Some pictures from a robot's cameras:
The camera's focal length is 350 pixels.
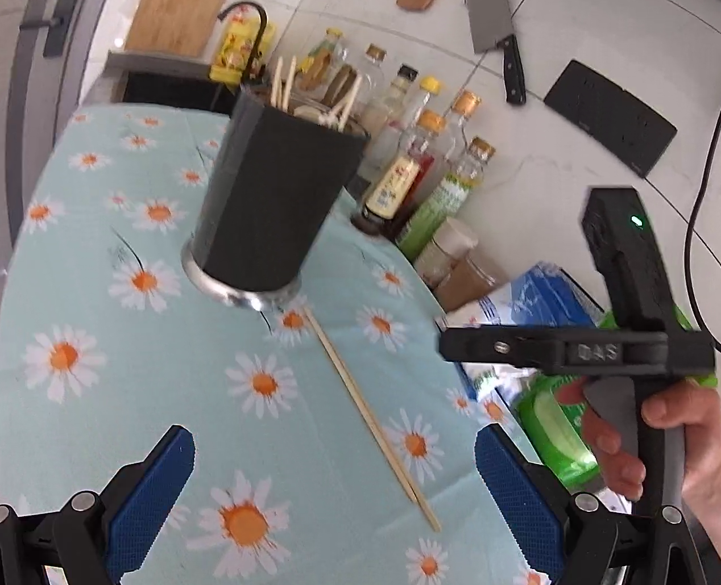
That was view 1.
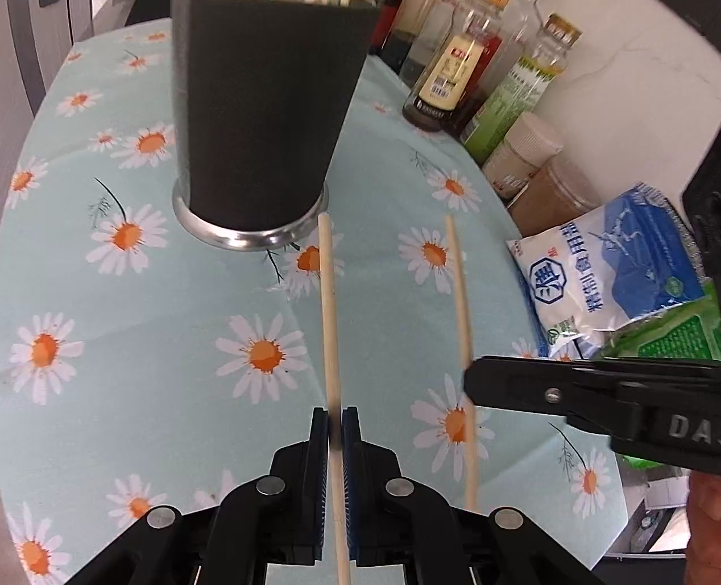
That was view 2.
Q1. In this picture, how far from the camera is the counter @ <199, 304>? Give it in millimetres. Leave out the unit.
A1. 200

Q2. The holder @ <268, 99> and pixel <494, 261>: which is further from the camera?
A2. pixel <494, 261>

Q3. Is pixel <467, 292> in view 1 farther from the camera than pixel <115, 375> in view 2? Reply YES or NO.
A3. YES

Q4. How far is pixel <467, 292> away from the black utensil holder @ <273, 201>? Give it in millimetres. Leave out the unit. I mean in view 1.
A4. 270

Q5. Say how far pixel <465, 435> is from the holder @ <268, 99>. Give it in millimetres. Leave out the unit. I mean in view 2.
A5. 222

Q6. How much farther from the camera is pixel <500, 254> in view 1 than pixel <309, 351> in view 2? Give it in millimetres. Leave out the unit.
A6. 249

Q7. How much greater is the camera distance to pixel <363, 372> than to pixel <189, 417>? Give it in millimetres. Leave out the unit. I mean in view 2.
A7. 45

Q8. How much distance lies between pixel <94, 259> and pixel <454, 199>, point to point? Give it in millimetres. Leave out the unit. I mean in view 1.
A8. 422

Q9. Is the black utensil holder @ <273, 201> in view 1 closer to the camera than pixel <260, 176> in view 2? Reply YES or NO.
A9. NO

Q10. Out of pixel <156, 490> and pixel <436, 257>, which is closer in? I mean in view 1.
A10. pixel <156, 490>

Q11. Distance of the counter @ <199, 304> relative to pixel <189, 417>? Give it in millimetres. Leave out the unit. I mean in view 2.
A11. 70

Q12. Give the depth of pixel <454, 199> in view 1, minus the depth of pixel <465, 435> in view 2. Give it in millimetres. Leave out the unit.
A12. 246

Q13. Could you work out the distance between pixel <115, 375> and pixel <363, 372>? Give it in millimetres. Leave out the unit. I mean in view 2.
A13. 151

